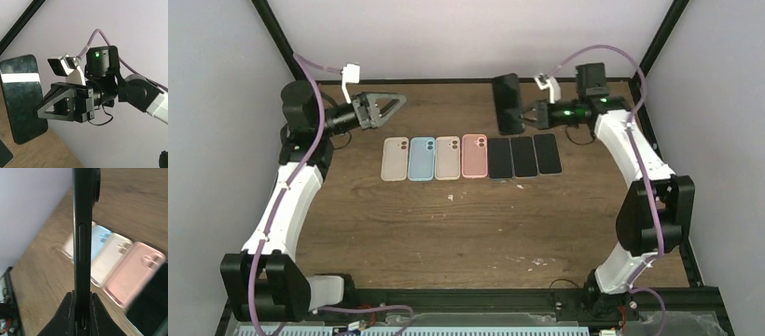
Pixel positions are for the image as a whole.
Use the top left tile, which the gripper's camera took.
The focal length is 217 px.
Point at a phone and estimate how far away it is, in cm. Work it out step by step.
Location: (21, 98)
Edges: (15, 57), (31, 139)
Size in the image = √((31 - 15)² + (139 - 57)²) = 84 px
Actual size ≈ 14.2 cm
Distance from the camera = focal length · actual size / size in the image = 217 · 14.2 / 84 = 36.7 cm
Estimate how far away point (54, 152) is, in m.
0.765
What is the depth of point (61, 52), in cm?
87.6
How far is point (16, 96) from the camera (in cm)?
34.7
